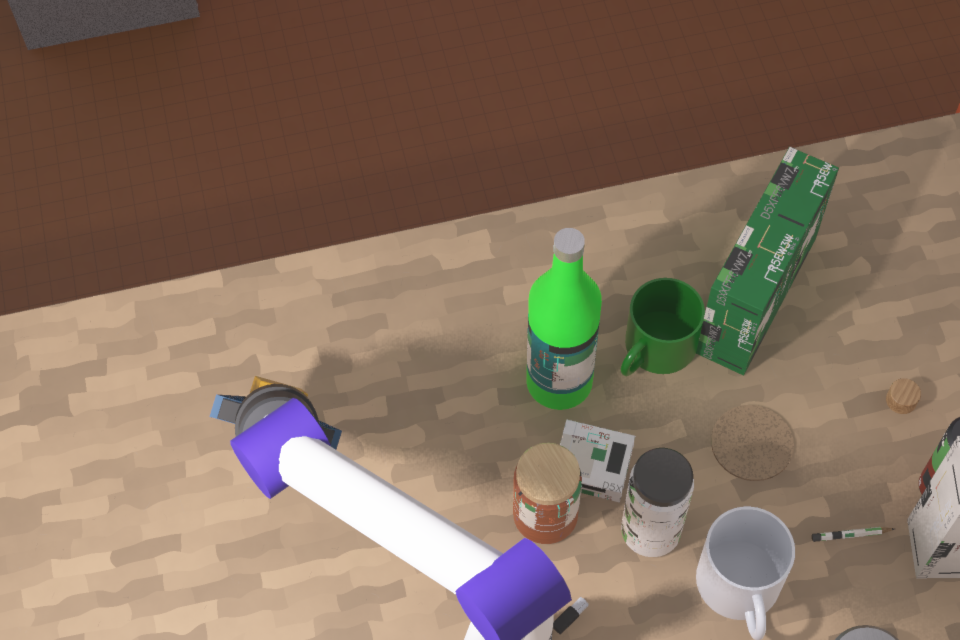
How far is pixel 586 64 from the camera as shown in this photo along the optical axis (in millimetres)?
3157

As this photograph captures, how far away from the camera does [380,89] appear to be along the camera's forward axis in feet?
10.279

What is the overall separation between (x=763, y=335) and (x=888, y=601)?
33.0 centimetres

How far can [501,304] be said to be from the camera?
6.051 ft

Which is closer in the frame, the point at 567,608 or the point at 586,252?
the point at 567,608

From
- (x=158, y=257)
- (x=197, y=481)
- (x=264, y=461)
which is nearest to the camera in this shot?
(x=264, y=461)

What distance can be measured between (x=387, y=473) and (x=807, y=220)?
539mm

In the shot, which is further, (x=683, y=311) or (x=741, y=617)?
(x=683, y=311)

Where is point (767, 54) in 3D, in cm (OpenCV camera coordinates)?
(58.0, -53.5, 316.4)

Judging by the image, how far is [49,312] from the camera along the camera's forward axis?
184.7cm

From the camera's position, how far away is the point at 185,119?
3103 mm

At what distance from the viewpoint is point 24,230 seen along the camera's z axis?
2.982 meters

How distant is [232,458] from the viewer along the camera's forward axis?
1753 mm

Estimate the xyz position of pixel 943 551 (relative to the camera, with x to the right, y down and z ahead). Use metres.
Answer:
(0.474, 0.237, 1.604)

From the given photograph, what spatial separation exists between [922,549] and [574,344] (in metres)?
0.425

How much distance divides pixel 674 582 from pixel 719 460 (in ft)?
0.497

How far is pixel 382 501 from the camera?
121.7 centimetres

